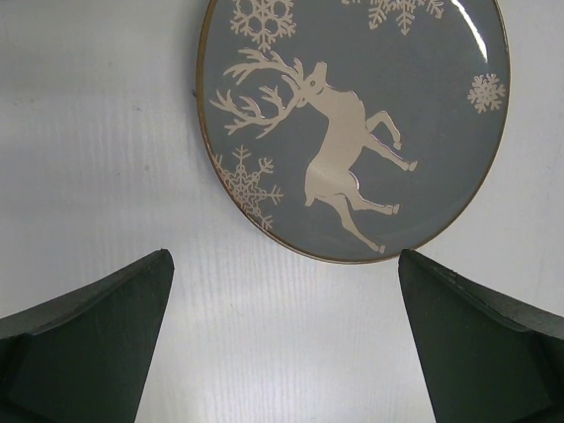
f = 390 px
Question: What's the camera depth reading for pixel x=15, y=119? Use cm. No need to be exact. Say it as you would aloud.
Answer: twenty centimetres

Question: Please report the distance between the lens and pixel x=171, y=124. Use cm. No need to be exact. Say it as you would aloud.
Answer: twenty-two centimetres

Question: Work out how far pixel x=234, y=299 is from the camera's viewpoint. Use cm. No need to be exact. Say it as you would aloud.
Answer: twenty-five centimetres

